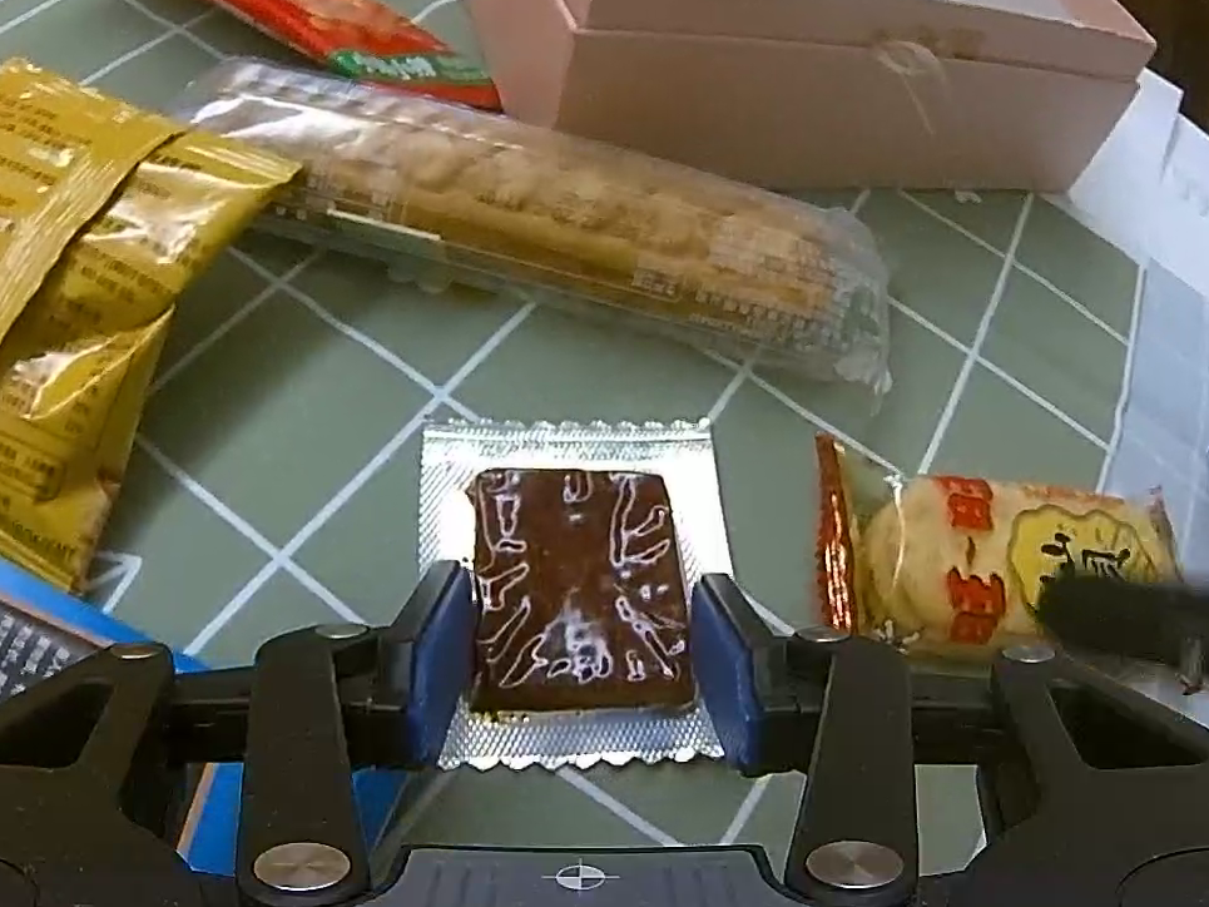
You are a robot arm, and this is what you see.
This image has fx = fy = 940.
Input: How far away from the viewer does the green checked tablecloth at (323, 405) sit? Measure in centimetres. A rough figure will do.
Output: 19 centimetres
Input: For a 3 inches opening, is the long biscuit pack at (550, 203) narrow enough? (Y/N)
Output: Y
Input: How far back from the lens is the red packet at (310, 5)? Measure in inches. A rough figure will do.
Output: 9 inches
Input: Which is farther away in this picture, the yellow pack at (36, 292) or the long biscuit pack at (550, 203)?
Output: the long biscuit pack
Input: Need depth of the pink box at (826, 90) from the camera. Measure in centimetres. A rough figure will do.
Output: 22 centimetres
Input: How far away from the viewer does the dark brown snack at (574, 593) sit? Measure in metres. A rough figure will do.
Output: 0.16 metres
